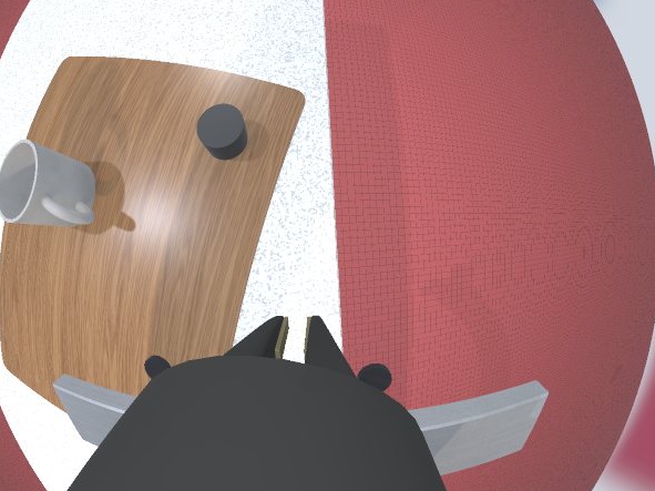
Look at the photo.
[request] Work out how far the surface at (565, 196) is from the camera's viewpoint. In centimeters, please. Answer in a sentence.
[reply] From the viewpoint of this photo, the surface at (565, 196) is 113.3 cm away.
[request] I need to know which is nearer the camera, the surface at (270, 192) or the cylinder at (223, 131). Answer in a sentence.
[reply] Weighing the surface at (270, 192) against the cylinder at (223, 131) for camera distance, the nearer is the cylinder at (223, 131).
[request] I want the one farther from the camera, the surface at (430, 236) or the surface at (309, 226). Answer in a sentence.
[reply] Given the surface at (430, 236) and the surface at (309, 226), the farther one from the lens is the surface at (430, 236).
